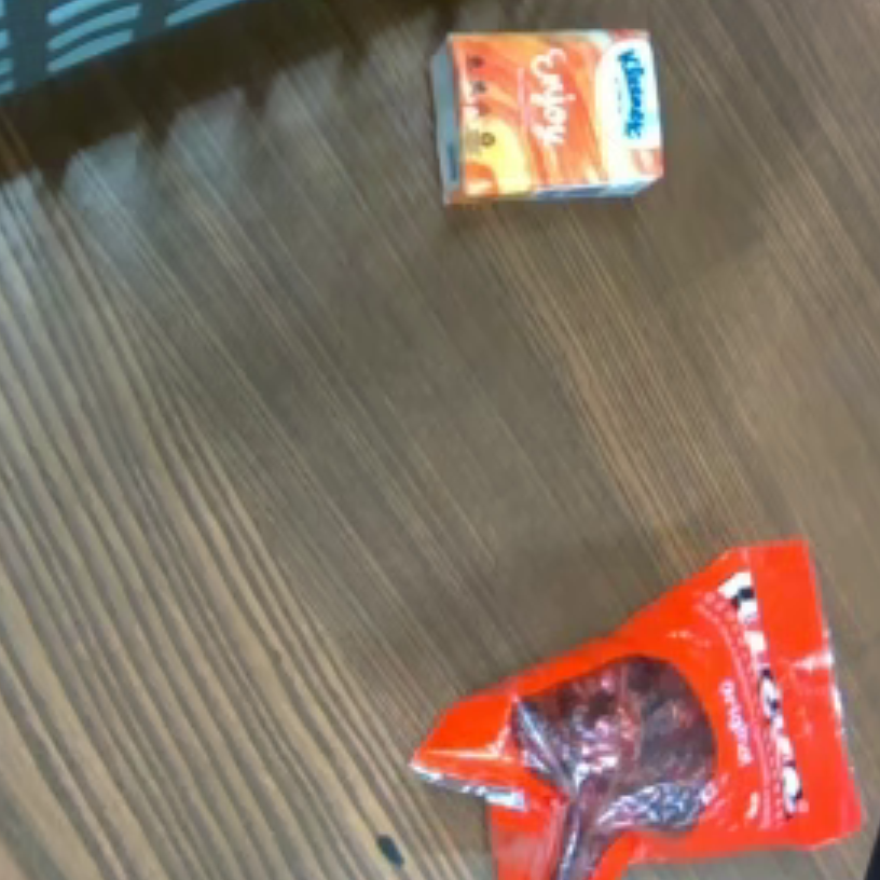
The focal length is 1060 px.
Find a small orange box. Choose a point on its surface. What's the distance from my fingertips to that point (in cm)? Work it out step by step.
Where the fingertips would meet: pixel (333, 857), depth ≈ 9.5 cm
Small orange box: pixel (548, 95), depth ≈ 34.6 cm
Forward = object depth − fingertip depth = 34.6 − 9.5 = 25.1 cm
Right of the fingertips ≈ 6.8 cm
Down from the fingertips ≈ -16.2 cm
Total distance = √(forward² + right² + down²) = √(25.1² + 6.8² + (-16.2)²) = 30.6 cm
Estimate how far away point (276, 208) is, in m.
0.355
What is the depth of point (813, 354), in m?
0.402
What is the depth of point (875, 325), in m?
0.407
